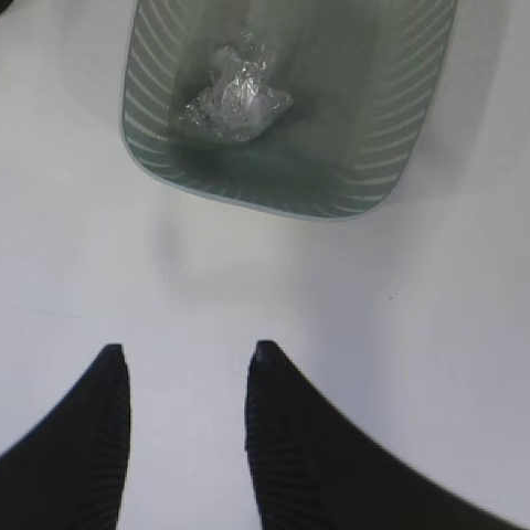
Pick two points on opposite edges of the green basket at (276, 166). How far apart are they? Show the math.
Physical span: about 15.5 cm
Edges: (120, 109), (428, 109)
Apparent span = 428 - 120 = 308 px
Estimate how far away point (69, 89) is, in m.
0.378
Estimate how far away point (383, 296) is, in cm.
35.6
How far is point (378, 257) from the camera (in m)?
0.357
